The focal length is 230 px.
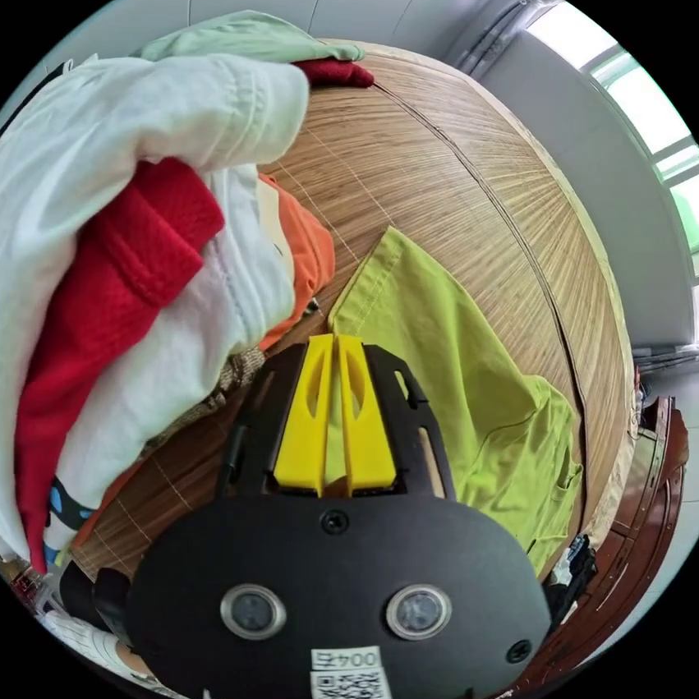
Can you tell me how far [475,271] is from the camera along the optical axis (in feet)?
0.689

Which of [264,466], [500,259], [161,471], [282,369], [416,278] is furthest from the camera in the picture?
[500,259]

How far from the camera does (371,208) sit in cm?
18.5

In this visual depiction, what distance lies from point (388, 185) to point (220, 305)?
8.39 inches

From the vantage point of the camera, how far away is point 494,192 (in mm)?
245

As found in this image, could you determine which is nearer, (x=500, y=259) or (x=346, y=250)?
(x=346, y=250)

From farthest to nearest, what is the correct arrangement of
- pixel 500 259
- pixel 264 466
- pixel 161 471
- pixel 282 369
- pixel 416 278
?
pixel 500 259
pixel 416 278
pixel 161 471
pixel 282 369
pixel 264 466

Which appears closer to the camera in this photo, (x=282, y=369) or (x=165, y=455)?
(x=282, y=369)

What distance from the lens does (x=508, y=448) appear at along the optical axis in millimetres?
193

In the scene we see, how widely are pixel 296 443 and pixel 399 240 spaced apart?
18.5cm

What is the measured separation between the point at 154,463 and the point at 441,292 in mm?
267

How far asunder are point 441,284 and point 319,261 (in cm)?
11.1

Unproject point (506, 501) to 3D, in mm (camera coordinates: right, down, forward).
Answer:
(191, 182, 201)

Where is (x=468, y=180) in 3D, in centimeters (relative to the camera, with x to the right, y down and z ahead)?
(16.0, -22.2, 23.0)

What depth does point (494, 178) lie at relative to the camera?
25.3 centimetres

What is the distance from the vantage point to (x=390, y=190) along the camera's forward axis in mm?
193

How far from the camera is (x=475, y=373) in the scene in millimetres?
184

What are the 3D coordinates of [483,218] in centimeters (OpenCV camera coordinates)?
(16.6, -16.0, 22.6)

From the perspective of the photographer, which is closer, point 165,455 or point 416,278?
point 165,455

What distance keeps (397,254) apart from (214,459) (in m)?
0.215

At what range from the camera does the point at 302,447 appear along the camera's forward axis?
67 millimetres

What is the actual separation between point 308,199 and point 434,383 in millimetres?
188

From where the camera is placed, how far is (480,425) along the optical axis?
0.605 feet
